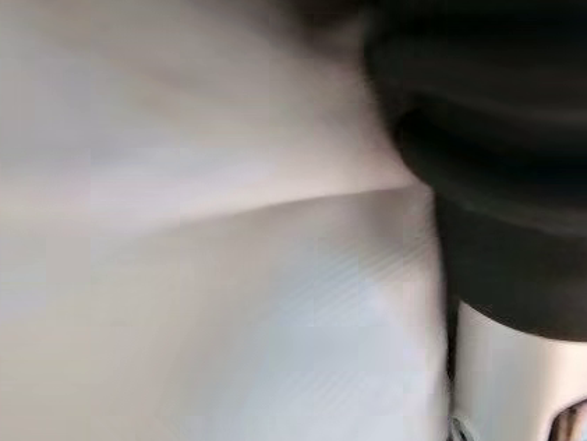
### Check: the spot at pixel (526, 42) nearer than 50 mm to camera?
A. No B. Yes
A

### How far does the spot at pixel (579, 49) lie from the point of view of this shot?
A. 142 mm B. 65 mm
B

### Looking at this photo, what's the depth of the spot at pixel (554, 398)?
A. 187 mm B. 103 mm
B

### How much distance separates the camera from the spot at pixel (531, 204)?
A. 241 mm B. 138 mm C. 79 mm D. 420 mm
C

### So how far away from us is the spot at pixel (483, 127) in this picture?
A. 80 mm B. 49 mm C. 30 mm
A

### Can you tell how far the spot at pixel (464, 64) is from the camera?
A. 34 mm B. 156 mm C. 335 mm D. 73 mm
D

